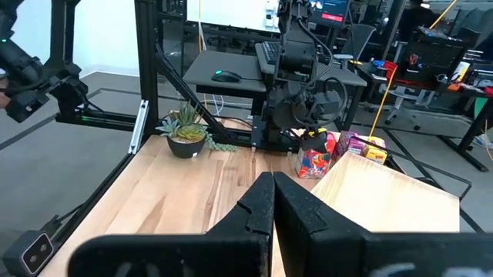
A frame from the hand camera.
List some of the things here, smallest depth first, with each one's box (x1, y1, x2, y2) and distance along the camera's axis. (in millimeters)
1. wooden board: [272, 153, 460, 277]; 396 mm
2. wooden board: [39, 136, 320, 277]; 548 mm
3. yellow snack box: [363, 137, 387, 165]; 601 mm
4. potted succulent plant: [156, 103, 237, 159]; 637 mm
5. black computer mouse: [211, 70, 242, 82]; 1101 mm
6. office chair: [334, 24, 376, 68]; 3238 mm

